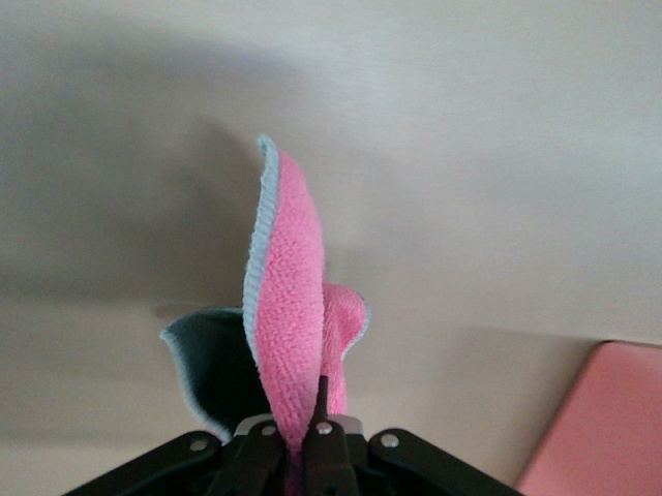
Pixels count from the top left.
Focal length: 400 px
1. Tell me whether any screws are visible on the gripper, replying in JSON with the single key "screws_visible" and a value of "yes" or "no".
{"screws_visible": "yes"}
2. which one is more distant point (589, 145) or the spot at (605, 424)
The spot at (605, 424)
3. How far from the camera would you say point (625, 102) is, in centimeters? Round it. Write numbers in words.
Twenty-four centimetres
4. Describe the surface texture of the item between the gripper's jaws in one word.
Fuzzy
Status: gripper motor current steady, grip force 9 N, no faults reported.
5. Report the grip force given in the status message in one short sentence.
The grip force is 9 N.
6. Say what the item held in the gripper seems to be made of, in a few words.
Soft terry or microfiber fabric
